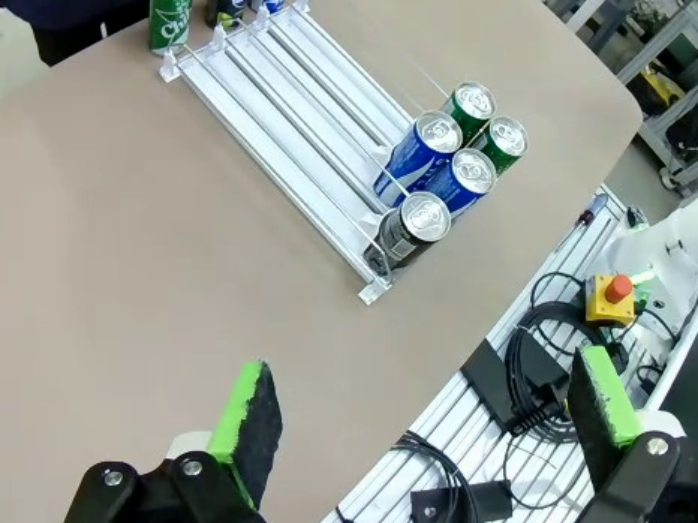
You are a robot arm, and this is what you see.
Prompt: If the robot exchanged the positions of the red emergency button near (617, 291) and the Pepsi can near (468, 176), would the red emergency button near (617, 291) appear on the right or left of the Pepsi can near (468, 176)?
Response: left

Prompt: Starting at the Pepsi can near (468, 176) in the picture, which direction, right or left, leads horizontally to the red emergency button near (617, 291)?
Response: right

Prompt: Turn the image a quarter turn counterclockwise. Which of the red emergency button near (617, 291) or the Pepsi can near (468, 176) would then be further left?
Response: the Pepsi can

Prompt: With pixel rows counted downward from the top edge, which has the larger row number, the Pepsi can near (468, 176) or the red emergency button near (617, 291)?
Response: the red emergency button

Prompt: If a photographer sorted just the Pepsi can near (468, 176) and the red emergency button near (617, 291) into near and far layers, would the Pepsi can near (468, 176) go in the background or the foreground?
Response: the foreground

